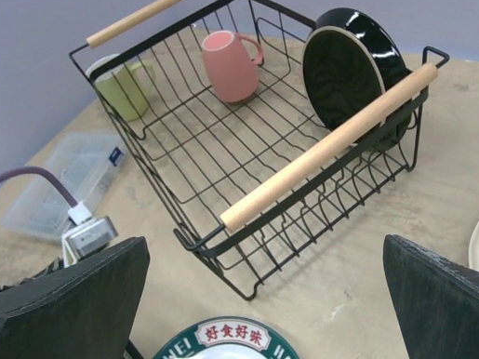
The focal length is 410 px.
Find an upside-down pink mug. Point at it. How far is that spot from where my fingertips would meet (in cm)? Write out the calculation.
Where the fingertips would meet: pixel (262, 240), depth ≈ 14.6 cm
Upside-down pink mug: pixel (229, 65), depth ≈ 66.2 cm
Forward = object depth − fingertip depth = 66.2 − 14.6 = 51.6 cm
Right of the fingertips ≈ -6.2 cm
Down from the fingertips ≈ -16.0 cm
Distance = √(forward² + right² + down²) = √(51.6² + (-6.2)² + (-16.0)²) = 54.4 cm
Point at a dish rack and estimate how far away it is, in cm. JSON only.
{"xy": [277, 126], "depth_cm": 67.0}
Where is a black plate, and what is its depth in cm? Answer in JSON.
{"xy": [346, 65], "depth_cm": 50.9}
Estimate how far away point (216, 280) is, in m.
0.516
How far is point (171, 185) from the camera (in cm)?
65.0
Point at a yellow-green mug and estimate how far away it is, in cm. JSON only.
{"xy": [123, 89], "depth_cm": 72.7}
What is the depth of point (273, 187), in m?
0.340
